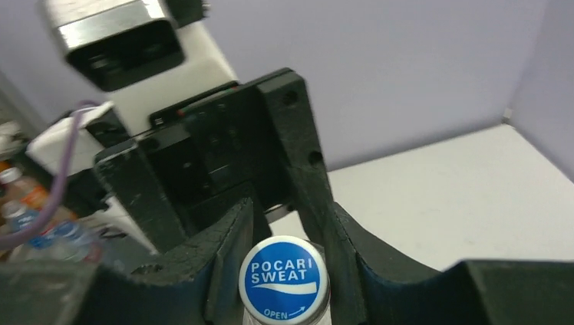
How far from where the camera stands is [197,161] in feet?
0.576

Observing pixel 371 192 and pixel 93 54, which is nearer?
pixel 93 54

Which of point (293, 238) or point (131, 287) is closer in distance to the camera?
point (131, 287)

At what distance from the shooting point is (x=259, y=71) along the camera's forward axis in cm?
65.3

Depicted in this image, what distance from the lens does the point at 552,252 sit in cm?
61.9

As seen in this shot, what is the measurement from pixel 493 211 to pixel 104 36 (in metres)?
0.792

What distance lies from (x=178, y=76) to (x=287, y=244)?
103 mm

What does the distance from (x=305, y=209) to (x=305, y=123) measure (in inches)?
1.75

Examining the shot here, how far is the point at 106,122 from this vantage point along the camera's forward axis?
0.277m

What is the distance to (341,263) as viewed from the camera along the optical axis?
0.094 m

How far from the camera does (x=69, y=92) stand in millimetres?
609

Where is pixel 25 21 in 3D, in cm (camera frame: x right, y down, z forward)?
(-40.4, -21.9, 52.1)

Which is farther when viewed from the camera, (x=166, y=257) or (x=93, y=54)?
(x=93, y=54)

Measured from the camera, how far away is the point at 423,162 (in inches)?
32.77

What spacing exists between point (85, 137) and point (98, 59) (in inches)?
9.77

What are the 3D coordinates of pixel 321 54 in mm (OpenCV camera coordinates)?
(69, -212, 655)

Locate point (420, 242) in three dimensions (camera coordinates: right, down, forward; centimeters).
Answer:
(27.8, 16.7, 68.3)

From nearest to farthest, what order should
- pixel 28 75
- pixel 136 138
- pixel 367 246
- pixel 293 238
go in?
pixel 367 246
pixel 293 238
pixel 136 138
pixel 28 75

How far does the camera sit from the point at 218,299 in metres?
0.078

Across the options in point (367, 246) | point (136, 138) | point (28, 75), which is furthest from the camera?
point (28, 75)

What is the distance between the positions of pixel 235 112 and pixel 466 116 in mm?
841

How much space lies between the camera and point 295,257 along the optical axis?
111mm

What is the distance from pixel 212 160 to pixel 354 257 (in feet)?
0.357
